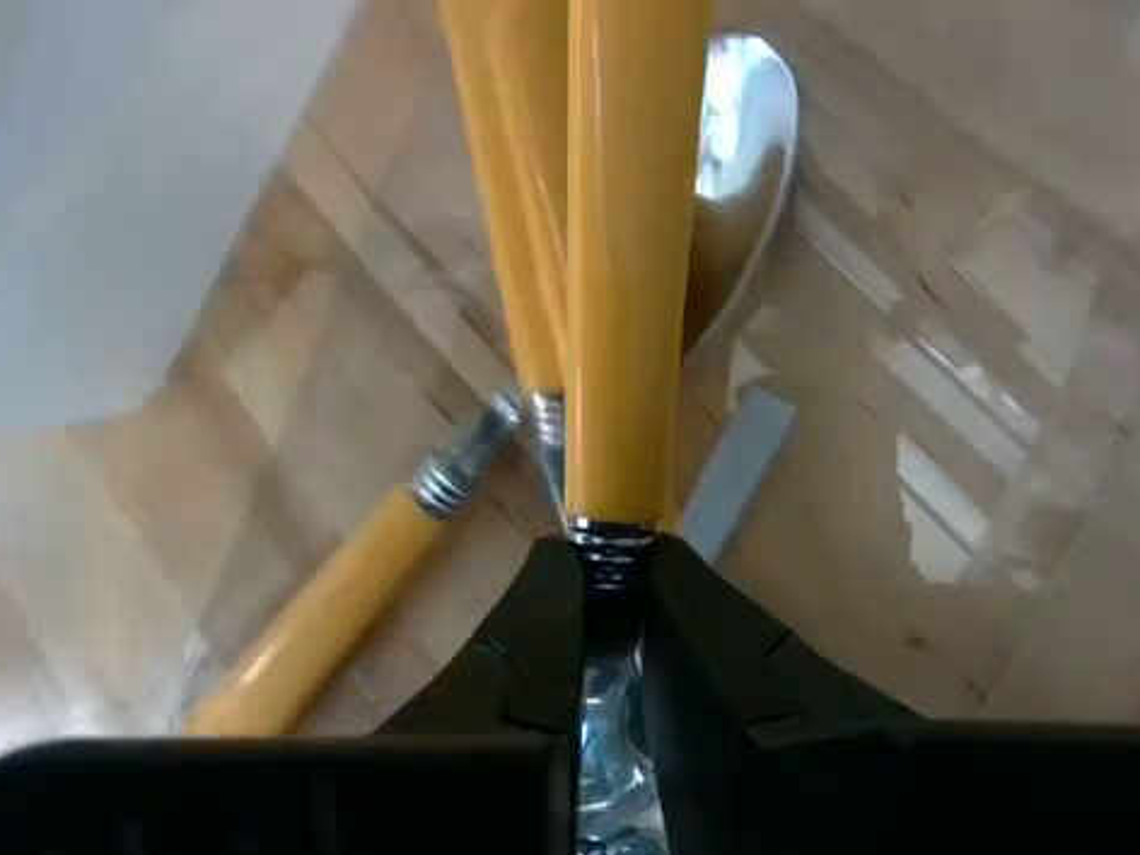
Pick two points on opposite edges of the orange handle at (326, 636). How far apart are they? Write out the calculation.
Real size ≈ 1.6 cm
Opposite edges: (290, 604), (346, 654)
Size in the image = √((346 - 290)² + (654 - 604)²) = 75 px
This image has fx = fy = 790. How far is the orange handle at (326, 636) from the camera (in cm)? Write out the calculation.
Depth = focal length · real size / size in the image = 790 · 1.6 / 75 = 16.9 cm
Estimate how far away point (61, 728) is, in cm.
19.9
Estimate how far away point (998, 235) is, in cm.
13.1
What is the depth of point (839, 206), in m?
0.139
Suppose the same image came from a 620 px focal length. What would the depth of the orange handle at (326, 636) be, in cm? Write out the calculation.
Depth = focal length · real size / size in the image = 620 · 1.6 / 75 = 13.2 cm
